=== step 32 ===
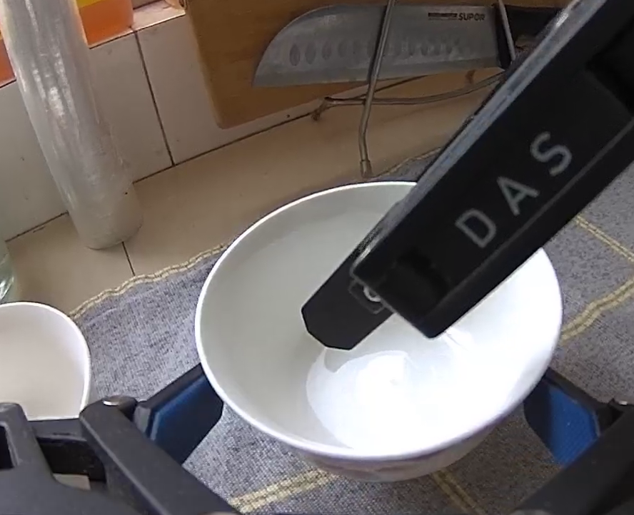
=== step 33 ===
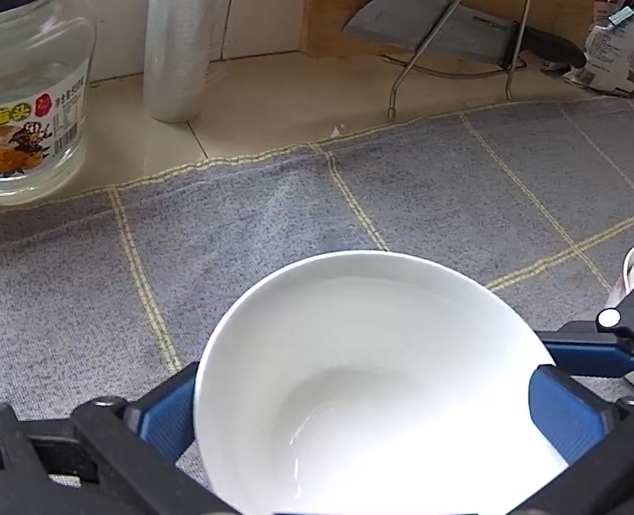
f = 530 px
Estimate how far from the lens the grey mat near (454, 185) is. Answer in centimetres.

38.3 centimeters

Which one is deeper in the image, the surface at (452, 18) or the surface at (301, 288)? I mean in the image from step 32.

the surface at (452, 18)

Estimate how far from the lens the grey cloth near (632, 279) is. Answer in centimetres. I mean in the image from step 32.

22.9 centimeters

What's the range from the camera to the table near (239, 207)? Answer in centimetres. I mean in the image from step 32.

32.8 centimeters

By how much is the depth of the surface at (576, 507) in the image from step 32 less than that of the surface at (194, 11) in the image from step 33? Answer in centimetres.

24.0 centimeters

